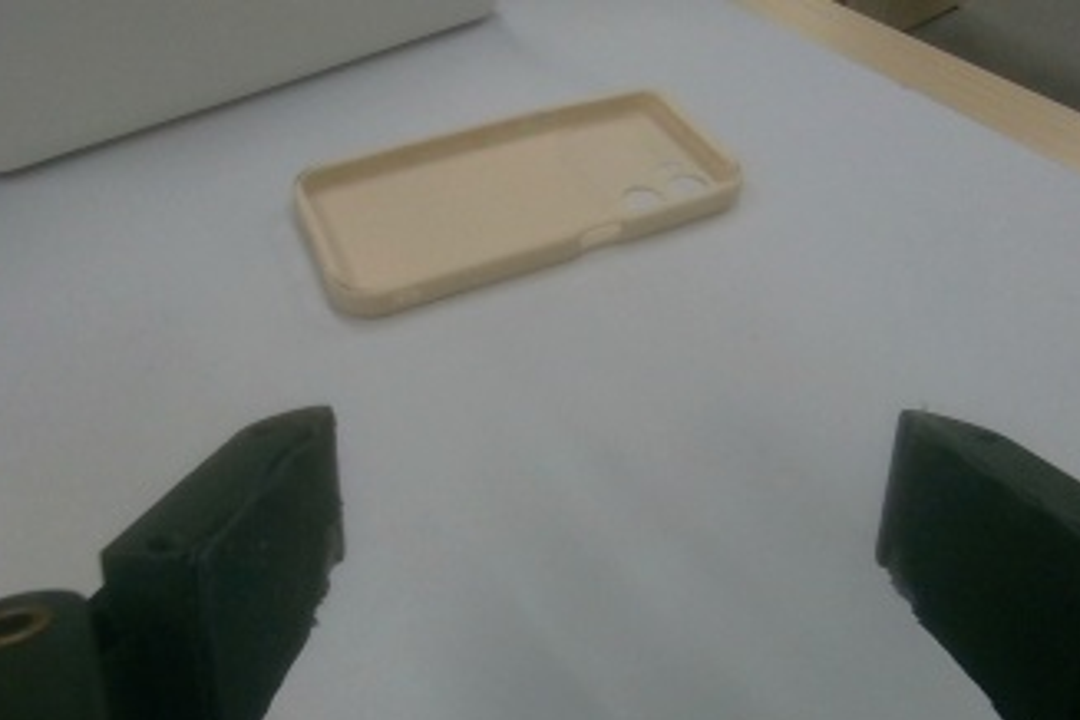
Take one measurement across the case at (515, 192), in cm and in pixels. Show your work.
Actual span ~ 17.1 cm
Edge pixels: (310, 254), (706, 135)
Span in pixels = sqrt((706 - 310)**2 + (254 - 135)**2) = 413 px
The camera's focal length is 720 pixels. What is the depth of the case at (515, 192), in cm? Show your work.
Depth = focal length * actual span / span in pixels = 720 * 17.1 / 413 = 29.8 cm
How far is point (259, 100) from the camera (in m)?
0.327
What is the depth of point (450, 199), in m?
0.285
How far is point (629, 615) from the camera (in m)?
0.184
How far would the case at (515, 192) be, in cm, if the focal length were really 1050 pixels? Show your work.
Depth = focal length * actual span / span in pixels = 1050 * 17.1 / 413 = 43.5 cm
